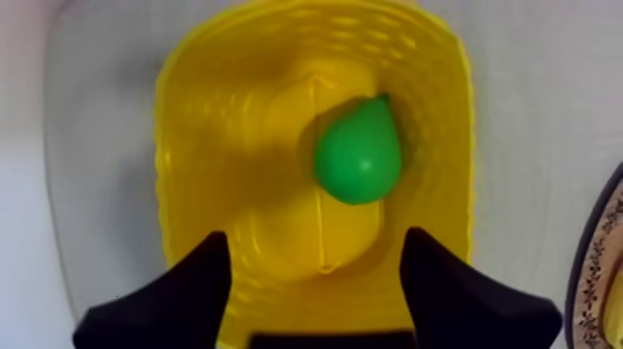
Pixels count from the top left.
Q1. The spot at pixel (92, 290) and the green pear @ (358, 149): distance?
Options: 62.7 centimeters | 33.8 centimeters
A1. 33.8 centimeters

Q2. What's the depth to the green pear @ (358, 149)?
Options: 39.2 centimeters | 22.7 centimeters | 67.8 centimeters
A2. 22.7 centimeters

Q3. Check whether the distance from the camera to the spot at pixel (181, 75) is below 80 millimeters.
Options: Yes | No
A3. No

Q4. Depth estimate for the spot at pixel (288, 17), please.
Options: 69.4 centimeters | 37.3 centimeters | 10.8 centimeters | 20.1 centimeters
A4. 20.1 centimeters

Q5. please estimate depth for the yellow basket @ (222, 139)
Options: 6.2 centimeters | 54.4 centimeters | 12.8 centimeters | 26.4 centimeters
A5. 26.4 centimeters

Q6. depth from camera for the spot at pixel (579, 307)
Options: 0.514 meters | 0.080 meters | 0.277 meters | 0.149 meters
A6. 0.277 meters

